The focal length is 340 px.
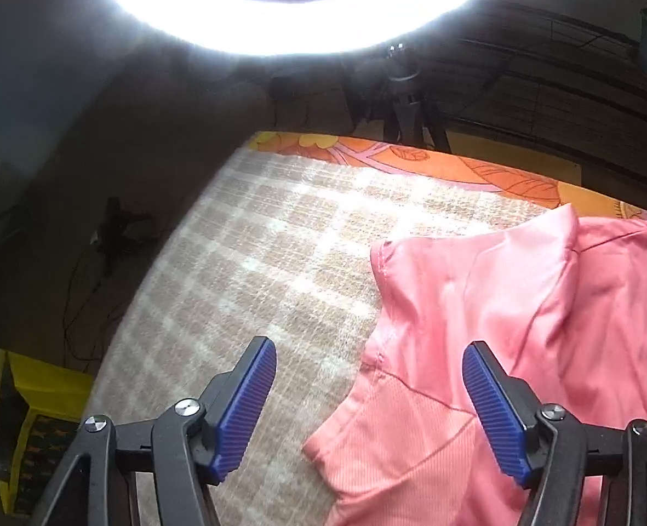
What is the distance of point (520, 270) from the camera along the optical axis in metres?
0.17

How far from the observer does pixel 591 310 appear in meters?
0.14

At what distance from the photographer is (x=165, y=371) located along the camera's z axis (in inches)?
9.58

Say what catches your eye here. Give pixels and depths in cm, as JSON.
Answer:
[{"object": "crumpled sleeve", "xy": [448, 289], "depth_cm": 18.2}]

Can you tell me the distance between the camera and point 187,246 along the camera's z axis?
0.968 ft

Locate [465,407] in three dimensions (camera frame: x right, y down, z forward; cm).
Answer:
(7.2, 7.6, 15.2)

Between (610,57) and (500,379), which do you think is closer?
(500,379)

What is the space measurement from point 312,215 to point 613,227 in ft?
0.72

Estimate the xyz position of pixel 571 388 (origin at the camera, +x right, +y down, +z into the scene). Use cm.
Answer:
(12.8, 6.9, 13.2)

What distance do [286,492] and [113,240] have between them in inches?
30.69

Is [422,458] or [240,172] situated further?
[240,172]

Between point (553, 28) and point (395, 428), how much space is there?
28.75 inches

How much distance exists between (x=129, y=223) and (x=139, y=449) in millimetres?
827

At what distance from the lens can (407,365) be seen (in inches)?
6.80

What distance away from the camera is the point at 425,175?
0.789 feet

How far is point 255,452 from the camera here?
0.19 m

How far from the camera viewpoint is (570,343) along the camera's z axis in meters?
0.14

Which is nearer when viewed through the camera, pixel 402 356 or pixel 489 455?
pixel 489 455
